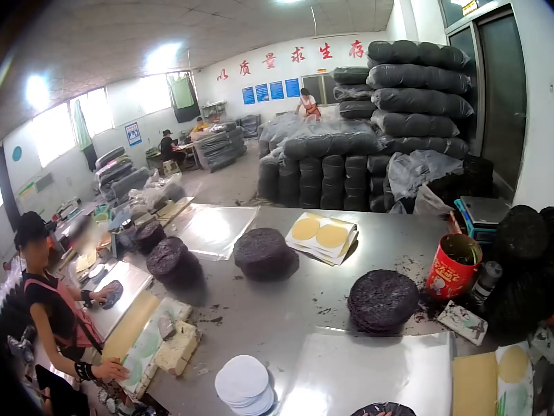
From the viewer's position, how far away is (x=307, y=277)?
77.3 cm

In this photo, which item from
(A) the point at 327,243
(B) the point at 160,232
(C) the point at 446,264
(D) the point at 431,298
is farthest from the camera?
(B) the point at 160,232

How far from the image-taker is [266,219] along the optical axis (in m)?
1.197

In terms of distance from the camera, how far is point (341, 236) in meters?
0.870

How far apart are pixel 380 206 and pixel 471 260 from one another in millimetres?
1238

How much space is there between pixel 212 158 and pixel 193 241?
3441 millimetres

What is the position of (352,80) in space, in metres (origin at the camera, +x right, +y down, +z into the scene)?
(0.801, -1.421, 1.937)

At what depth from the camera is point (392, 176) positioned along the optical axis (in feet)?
4.374

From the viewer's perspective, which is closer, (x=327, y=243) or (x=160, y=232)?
(x=327, y=243)

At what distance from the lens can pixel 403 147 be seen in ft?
4.768

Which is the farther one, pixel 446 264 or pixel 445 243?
pixel 445 243

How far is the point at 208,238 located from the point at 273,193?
104.7cm

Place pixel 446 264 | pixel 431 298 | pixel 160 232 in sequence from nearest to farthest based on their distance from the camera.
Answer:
pixel 446 264 → pixel 431 298 → pixel 160 232

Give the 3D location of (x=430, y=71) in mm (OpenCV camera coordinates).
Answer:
(1079, -1009, 996)

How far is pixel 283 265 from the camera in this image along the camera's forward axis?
77.3cm

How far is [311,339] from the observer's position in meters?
0.536

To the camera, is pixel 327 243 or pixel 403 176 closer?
pixel 327 243

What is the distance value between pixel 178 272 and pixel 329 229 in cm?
69.5

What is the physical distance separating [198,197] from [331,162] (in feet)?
3.792

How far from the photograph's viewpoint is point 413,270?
2.199 feet

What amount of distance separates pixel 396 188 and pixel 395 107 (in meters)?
0.619

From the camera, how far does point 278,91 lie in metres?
6.281

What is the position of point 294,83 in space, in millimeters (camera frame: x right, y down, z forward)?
(452, -3702, 5542)
